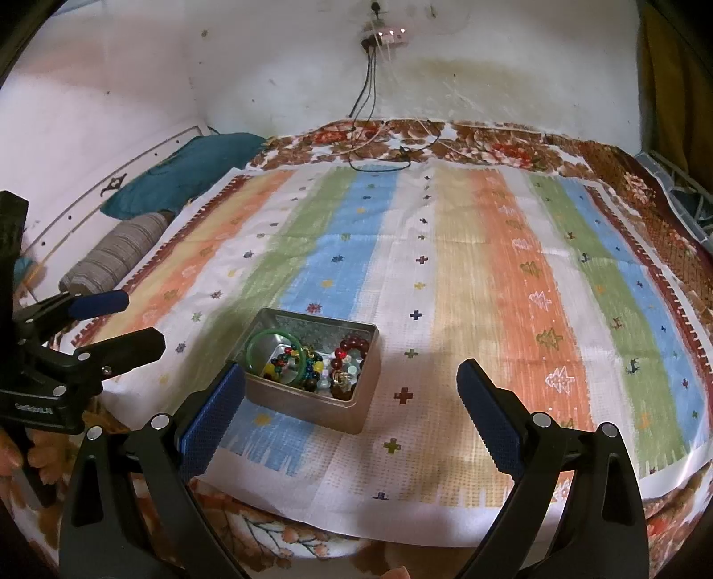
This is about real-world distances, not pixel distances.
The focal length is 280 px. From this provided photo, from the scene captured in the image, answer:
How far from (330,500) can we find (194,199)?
91.5cm

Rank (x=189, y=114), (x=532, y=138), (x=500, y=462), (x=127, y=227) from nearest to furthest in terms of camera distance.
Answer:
(x=500, y=462) < (x=127, y=227) < (x=532, y=138) < (x=189, y=114)

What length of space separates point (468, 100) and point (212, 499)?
4.090ft

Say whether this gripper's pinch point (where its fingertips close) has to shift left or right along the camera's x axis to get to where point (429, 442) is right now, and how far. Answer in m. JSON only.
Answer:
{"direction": "right", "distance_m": 0.070}

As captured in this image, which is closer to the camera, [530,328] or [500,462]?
[500,462]

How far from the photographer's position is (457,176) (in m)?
0.66

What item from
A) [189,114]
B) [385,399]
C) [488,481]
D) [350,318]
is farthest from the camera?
[189,114]

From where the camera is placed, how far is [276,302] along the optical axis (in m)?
0.40

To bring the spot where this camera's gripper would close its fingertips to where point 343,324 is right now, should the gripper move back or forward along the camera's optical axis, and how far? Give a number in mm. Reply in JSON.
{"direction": "forward", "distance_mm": 154}

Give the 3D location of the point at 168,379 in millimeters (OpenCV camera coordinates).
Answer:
(-266, 125, 309)

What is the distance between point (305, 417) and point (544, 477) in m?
0.24

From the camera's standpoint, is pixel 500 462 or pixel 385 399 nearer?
pixel 500 462

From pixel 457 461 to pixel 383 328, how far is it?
19.0cm

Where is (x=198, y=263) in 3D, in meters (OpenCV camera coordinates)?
(-0.337, -0.059, 0.517)

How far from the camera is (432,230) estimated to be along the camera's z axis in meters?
0.48

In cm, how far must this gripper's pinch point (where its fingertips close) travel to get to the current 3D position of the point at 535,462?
9.2

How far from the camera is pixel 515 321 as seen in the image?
1.052ft

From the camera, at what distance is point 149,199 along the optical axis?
693 millimetres

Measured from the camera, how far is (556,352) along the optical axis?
10.76 inches

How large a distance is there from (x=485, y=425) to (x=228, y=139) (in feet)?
4.05

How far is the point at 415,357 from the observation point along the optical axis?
1.008ft

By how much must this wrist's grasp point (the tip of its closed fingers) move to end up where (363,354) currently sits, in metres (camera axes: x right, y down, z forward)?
(0.007, 0.032, 0.161)

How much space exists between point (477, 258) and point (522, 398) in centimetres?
24.4

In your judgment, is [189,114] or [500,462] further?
[189,114]

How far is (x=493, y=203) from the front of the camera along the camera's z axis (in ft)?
1.79

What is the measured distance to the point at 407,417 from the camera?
0.825 ft

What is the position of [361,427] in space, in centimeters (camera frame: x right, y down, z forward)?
(0.5, 13.4, 24.7)
